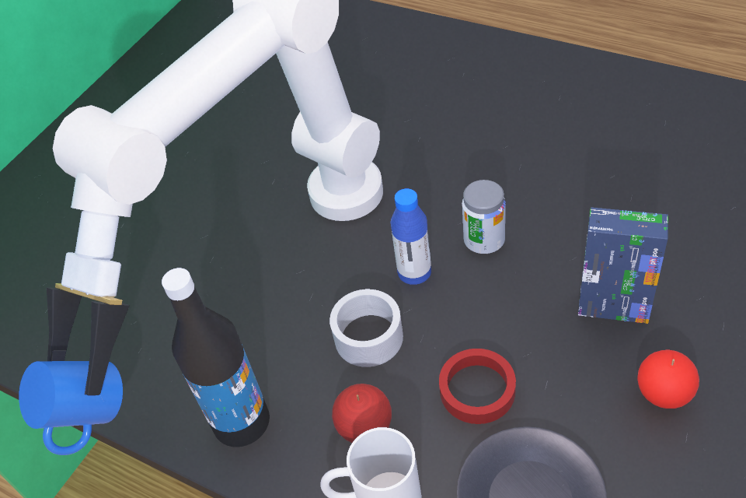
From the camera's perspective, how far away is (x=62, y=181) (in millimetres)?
1465

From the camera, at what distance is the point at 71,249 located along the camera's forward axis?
1360 millimetres

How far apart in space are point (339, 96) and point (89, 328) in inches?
19.52

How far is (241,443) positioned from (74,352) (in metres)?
0.306

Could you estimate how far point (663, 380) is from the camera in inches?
40.53

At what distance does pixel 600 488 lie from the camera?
0.996 metres

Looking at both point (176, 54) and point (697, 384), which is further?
point (176, 54)

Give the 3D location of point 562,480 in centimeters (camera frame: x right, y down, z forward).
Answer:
(22.6, 27.5, 102.2)

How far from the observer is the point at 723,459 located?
102.1 centimetres

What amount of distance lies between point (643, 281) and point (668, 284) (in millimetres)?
123

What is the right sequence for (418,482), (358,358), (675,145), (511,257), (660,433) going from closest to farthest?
(418,482), (660,433), (358,358), (511,257), (675,145)

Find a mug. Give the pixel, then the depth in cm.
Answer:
(67, 400), 98.5 cm

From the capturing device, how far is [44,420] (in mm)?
981

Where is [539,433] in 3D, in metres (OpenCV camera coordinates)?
(0.203, 0.225, 1.049)

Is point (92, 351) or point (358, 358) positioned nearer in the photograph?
point (92, 351)

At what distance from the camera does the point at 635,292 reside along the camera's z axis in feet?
3.643

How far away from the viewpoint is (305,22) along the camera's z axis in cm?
103.1

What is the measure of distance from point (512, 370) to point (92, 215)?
55.2 cm
